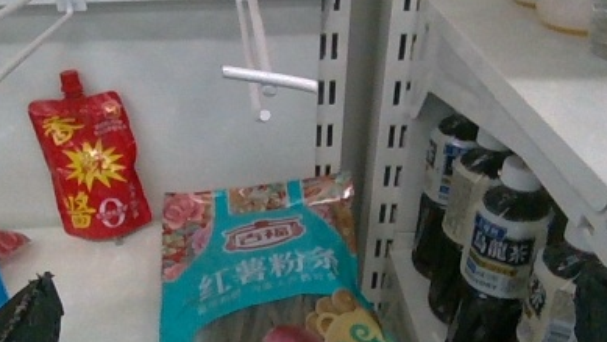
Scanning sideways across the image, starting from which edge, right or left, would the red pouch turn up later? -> right
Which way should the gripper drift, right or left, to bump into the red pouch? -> left
